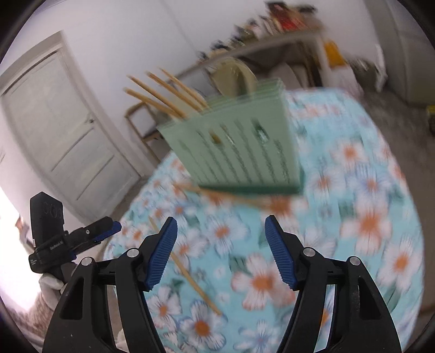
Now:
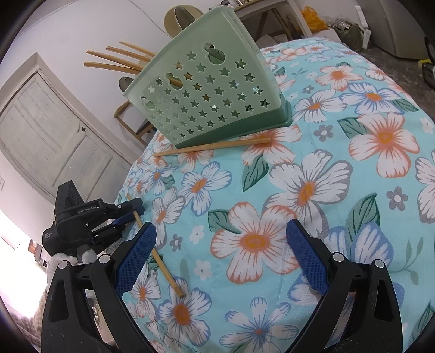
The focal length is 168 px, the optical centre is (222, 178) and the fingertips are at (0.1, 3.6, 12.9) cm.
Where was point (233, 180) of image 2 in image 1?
[252, 235]
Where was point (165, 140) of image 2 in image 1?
[185, 172]
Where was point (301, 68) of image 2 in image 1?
[320, 134]
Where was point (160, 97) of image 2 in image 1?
[197, 145]
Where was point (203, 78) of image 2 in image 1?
[242, 145]
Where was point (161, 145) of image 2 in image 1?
[180, 175]
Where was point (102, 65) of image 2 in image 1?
[142, 96]
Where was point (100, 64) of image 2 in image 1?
[140, 95]
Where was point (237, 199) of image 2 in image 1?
[253, 251]
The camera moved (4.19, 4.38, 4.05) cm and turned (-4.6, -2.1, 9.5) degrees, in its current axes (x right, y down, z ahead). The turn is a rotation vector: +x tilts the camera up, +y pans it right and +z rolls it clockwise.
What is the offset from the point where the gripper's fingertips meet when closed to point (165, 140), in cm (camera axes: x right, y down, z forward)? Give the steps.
Match in image 1: (185, 172)
Lens distortion: too large to triangulate
Depth ≈ 31.0 cm
Right of the camera ≈ -11.1 cm
Down from the camera ≈ -7.5 cm
Offset = (right, down, depth) − fingertips = (-11.1, -7.5, 31.0) − (0.1, 3.6, 12.9) = (-11.2, -11.1, 18.1) cm
If I closed now, would that point be between the fingertips? no
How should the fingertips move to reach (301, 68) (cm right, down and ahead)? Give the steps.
Match in image 1: (320, 134)
Lens distortion: too large to triangulate
Depth ≈ 19.5 cm
Right of the camera ≈ 12.3 cm
Down from the camera ≈ -17.0 cm
Offset = (right, down, depth) − fingertips = (12.3, -17.0, 19.5) − (0.1, 3.6, 12.9) = (12.2, -20.6, 6.6) cm
If I closed now, would that point be between the fingertips? no
